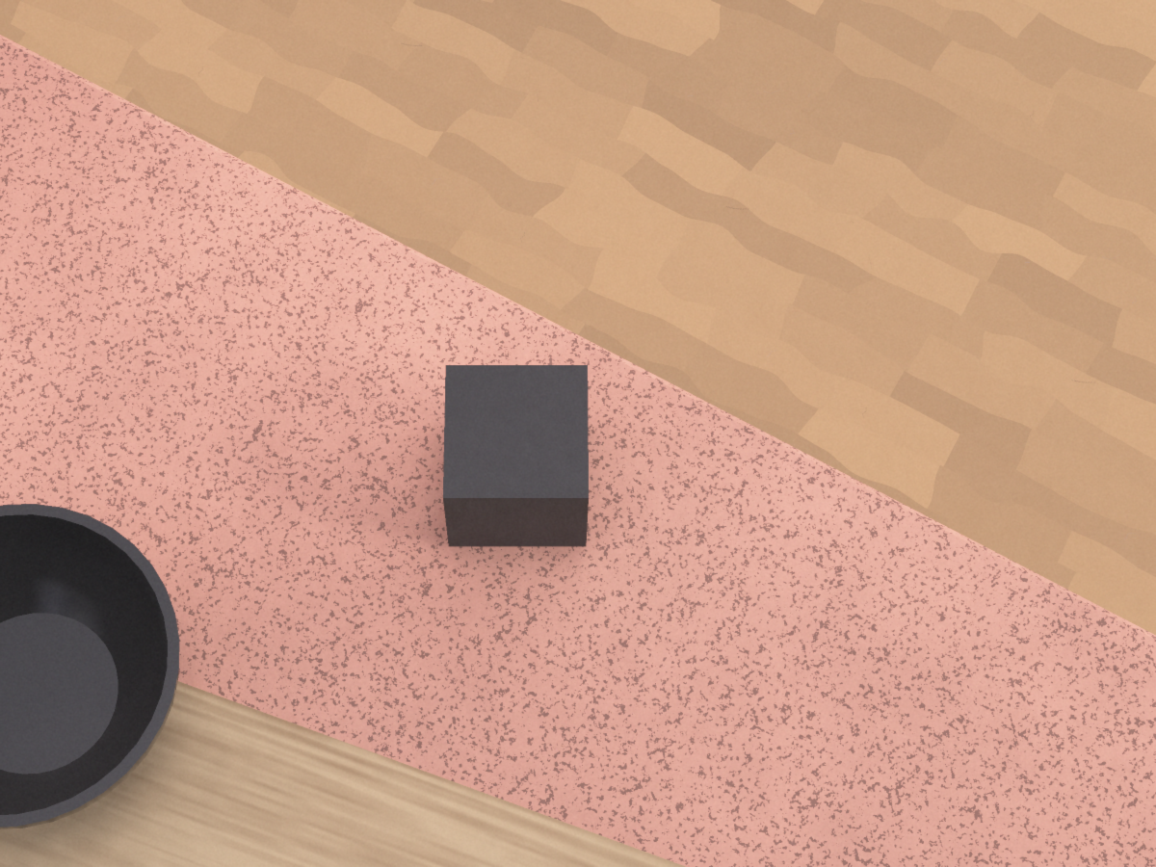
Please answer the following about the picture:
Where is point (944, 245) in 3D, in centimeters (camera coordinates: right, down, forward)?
(26.3, -13.5, 162.3)

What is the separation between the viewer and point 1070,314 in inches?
63.13

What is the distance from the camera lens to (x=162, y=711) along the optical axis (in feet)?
1.85

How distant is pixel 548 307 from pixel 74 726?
1028mm

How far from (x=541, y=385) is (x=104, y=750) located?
14.8cm

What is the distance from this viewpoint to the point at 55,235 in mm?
651

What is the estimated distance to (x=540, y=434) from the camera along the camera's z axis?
58.9 cm

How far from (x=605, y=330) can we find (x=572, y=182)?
121 mm

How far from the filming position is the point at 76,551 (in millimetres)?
594

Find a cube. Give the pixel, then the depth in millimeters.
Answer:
[515,456], 587 millimeters

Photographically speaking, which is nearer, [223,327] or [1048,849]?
[1048,849]

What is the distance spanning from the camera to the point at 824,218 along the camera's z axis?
1630mm

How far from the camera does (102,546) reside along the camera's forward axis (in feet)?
1.93

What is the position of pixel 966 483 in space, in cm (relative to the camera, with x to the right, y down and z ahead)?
(26.7, 3.4, 155.4)

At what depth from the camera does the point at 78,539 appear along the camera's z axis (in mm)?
590

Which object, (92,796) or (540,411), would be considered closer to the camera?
(92,796)

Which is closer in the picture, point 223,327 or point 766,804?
point 766,804
